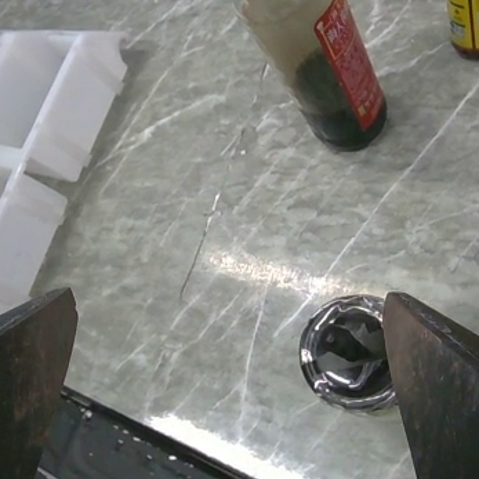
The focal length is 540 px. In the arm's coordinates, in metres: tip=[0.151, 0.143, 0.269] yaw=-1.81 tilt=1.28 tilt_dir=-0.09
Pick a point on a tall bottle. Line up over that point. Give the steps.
Tall bottle: pixel (291, 3)
Spot straight below the gripper: (369, 372)
Gap right in the picture ≈ -0.014 m
Gap up in the picture ≈ 0.201 m
Picture right, in the arm's axes = (cos(yaw), sin(yaw)) = (cos(-1.81), sin(-1.81)) = (-0.237, -0.972)
Picture up, in the arm's axes = (-sin(yaw), cos(yaw)) = (0.972, -0.237)
Move = gap right × picture right + gap up × picture up = -0.014 × (-0.237, -0.972) + 0.201 × (0.972, -0.237) = (0.199, -0.034) m
New position = tip + move = (0.151, 0.143) + (0.199, -0.034) = (0.350, 0.109) m
Length of the move = √(0.199² + (-0.034)²) = 0.202 m
Lined up before the move (within 0.02 m)? 0.202 ≥ 0.02, so no
